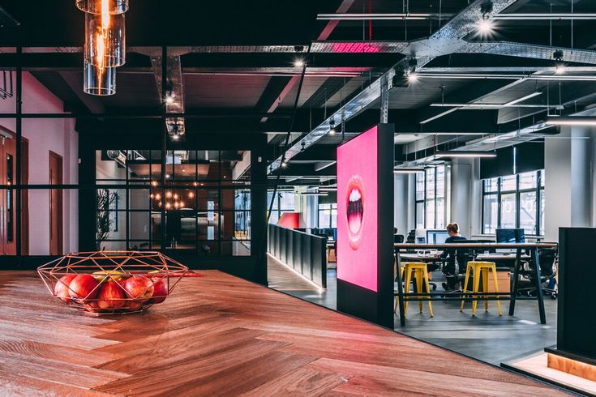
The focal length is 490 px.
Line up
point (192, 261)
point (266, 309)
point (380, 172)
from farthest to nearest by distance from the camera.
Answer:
point (380, 172) → point (192, 261) → point (266, 309)

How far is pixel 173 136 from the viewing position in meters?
8.42

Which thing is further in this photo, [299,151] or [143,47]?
[299,151]

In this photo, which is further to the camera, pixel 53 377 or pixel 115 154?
pixel 115 154

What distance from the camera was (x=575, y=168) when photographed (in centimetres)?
1002

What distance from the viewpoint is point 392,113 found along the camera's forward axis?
10406mm

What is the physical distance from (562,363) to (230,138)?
746 centimetres

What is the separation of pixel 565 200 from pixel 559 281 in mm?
7463

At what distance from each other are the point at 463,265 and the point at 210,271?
751 cm

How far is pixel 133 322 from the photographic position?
117cm

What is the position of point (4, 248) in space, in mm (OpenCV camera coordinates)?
(-3754, 638, 6227)

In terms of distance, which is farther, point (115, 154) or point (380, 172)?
point (115, 154)

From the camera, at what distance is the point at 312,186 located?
2500 centimetres

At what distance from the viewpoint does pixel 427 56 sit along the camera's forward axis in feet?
17.1

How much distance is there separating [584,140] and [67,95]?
992 cm

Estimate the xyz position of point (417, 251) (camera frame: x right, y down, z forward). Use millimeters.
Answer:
(2303, 1026, 9406)

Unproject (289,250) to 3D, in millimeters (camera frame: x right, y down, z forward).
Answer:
(-250, 1464, 13633)

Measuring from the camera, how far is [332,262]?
1466cm

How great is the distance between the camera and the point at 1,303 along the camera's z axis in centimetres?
136

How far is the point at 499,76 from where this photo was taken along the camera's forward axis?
6246mm

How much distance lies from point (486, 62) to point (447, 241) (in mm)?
3166

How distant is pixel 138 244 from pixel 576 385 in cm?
847

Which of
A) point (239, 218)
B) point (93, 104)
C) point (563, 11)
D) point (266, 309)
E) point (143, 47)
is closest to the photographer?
point (266, 309)
